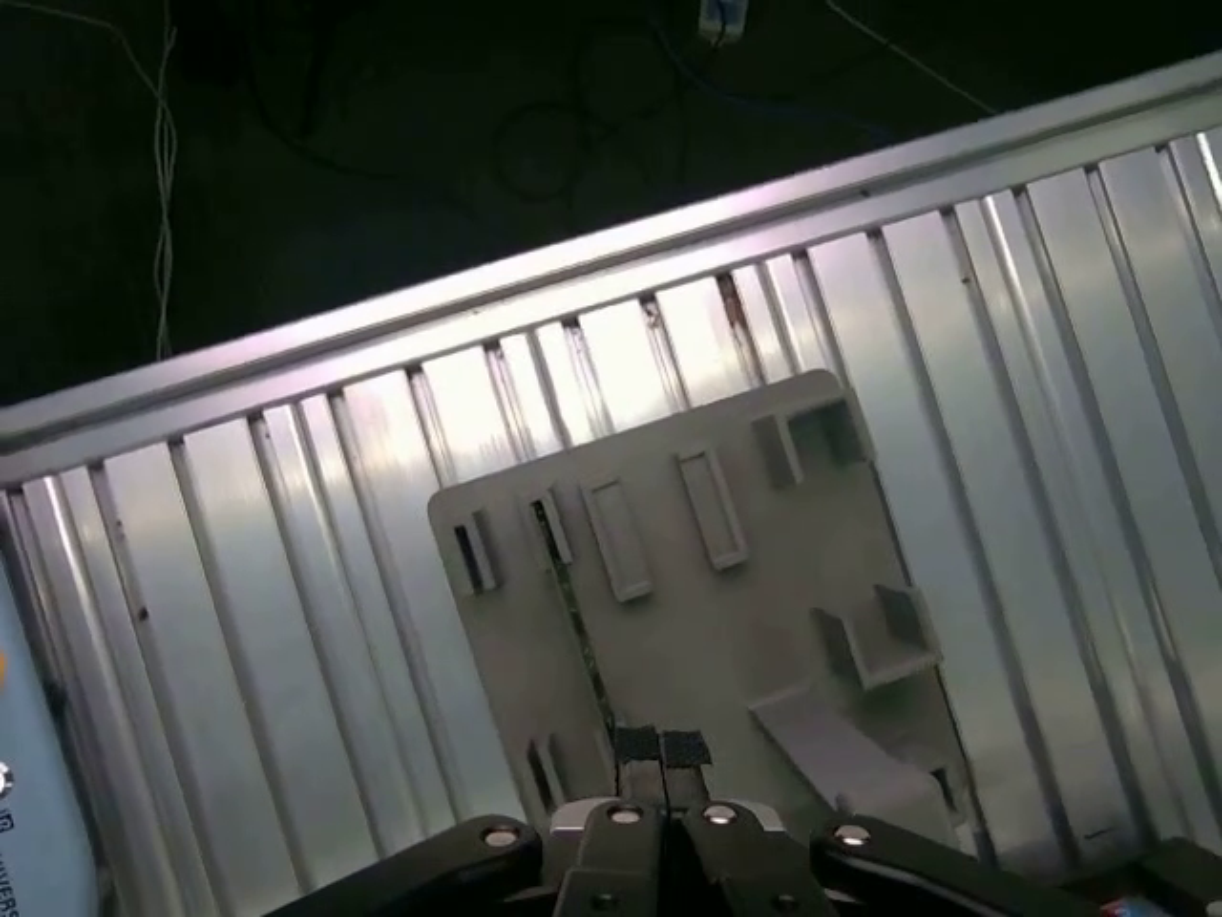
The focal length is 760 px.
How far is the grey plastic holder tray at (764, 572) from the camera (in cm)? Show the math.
True span ~ 19.9 cm
Opposite edges: (499, 727), (918, 593)
Apparent span = sqrt((918 - 499)**2 + (727 - 593)**2) = 440 px
Distance = focal length * true span / apparent span = 760 * 19.9 / 440 = 34.4 cm
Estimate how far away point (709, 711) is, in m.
0.36
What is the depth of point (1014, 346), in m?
0.38
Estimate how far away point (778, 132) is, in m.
1.21
